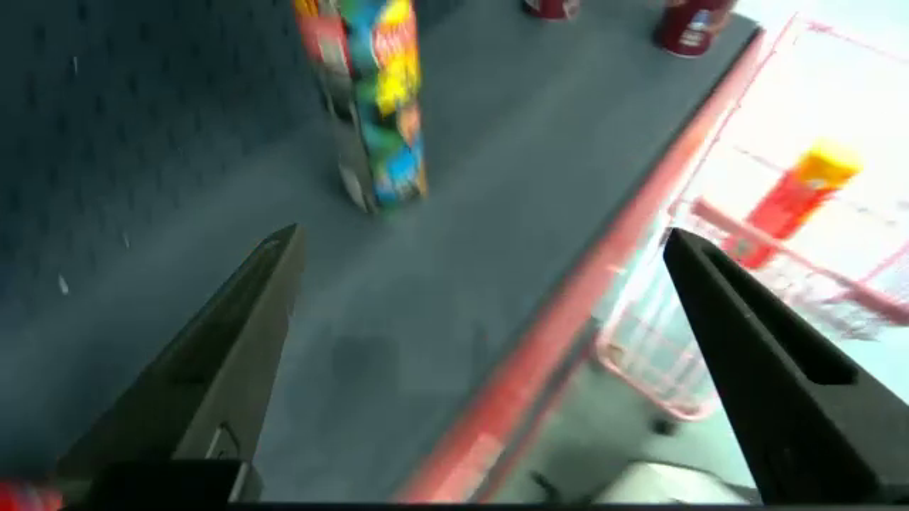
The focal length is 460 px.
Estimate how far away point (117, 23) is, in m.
0.29
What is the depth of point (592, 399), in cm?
123.8
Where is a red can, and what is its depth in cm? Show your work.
Position in the image: (683, 40)
Edge pixels: (658, 28), (722, 28)
Apparent size = 722 − 658 = 64 px
Real size ≈ 6.2 cm
Distance from the camera = focal length × real size ÷ apparent size = 460 × 6.2 ÷ 64 = 44.6 cm
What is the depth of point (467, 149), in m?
0.42
